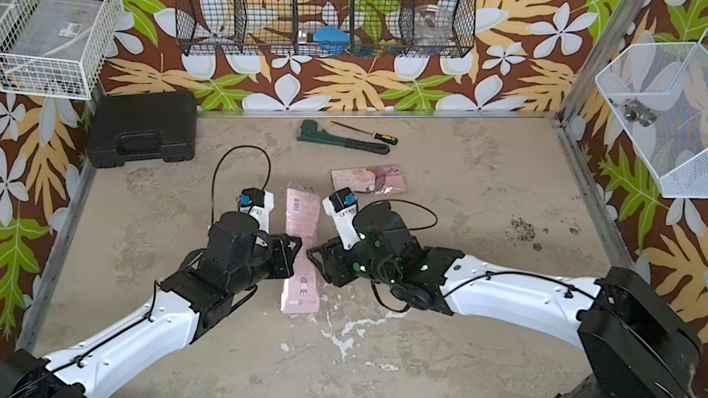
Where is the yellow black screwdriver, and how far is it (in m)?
(384, 138), 1.172 m
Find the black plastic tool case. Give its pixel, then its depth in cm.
(134, 126), 119.6 cm
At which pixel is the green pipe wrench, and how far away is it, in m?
(309, 131), 1.182 m
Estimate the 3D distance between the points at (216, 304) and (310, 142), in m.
0.60
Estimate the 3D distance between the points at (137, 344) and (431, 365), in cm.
54.3
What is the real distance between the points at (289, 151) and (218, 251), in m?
0.54
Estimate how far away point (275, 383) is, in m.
0.83
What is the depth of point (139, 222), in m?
1.04
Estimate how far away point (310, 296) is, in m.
0.84
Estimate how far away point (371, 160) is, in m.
1.15
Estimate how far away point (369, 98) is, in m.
1.24
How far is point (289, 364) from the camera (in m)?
0.85
